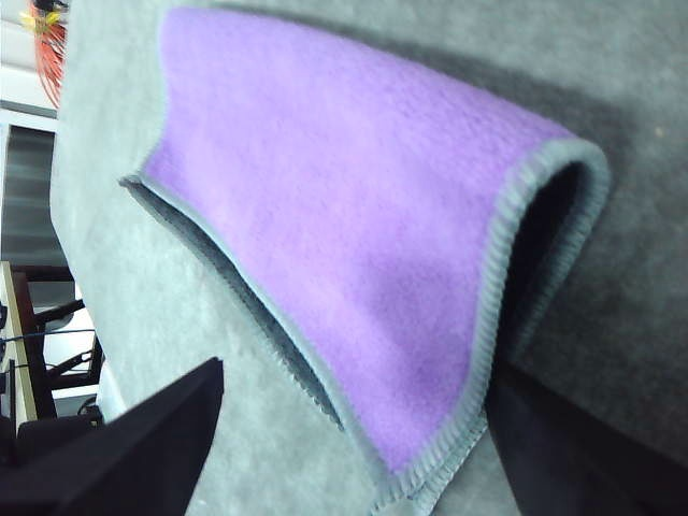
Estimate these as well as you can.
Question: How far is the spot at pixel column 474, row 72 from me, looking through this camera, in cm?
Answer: Approximately 13.1 cm.

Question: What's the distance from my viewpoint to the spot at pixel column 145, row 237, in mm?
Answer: I'd say 343 mm.

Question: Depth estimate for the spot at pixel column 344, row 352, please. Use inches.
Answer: It's roughly 6.2 in from the lens.

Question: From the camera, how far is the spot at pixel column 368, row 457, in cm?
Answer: The spot at pixel column 368, row 457 sits about 13.5 cm away.

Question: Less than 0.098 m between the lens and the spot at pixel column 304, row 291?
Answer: no

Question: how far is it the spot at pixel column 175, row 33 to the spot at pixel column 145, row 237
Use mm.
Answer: Close to 148 mm.

